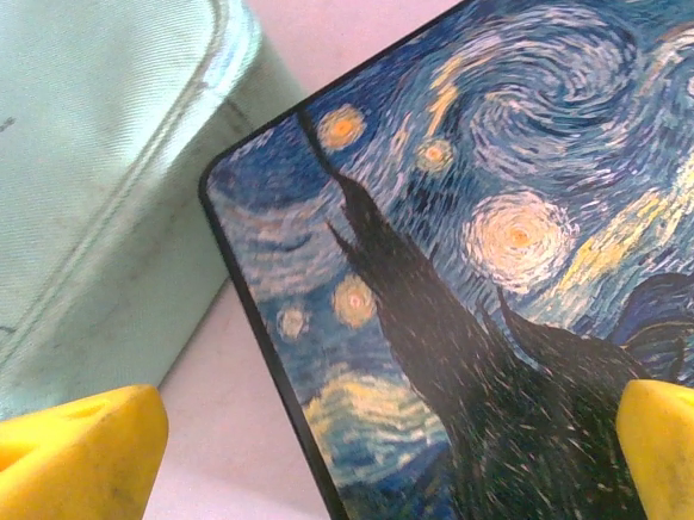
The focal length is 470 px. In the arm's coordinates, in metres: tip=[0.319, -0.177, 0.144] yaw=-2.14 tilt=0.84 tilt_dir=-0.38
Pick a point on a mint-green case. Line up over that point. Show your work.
Mint-green case: pixel (109, 127)
Going straight down, the gripper lands at: (422, 409)
Error right in the image: about -0.128 m
Error up in the image: about 0.113 m
Image right, in the arm's axes = (cos(yaw), sin(yaw)) = (cos(-2.14), sin(-2.14)) = (-0.539, -0.842)
Image up, in the arm's axes = (-sin(yaw), cos(yaw)) = (0.842, -0.539)
Move = error right * image right + error up * image up = -0.128 * (-0.539, -0.842) + 0.113 * (0.842, -0.539) = (0.164, 0.047) m
Goal = tip + move = (0.319, -0.177) + (0.164, 0.047) = (0.483, -0.130) m
Distance to move = sqrt(0.164^2 + 0.047^2) = 0.171 m
Already lined up (within 0.02 m)? 0.171 >= 0.02, so no
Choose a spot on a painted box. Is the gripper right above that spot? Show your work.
Painted box: pixel (538, 185)
Going straight down, the gripper lands at: (422, 409)
Error right in the image: about 0.039 m
Error up in the image: about 0.064 m
Image right, in the arm's axes = (cos(yaw), sin(yaw)) = (cos(-2.14), sin(-2.14)) = (-0.539, -0.842)
Image up, in the arm's axes = (-sin(yaw), cos(yaw)) = (0.842, -0.539)
Move = error right * image right + error up * image up = 0.039 * (-0.539, -0.842) + 0.064 * (0.842, -0.539) = (0.033, -0.067) m
Goal = tip + move = (0.319, -0.177) + (0.033, -0.067) = (0.352, -0.244) m
Distance to move = sqrt(0.033^2 + (-0.067)^2) = 0.075 m
Lined up (within 0.02 m)? 0.075 >= 0.02, so no
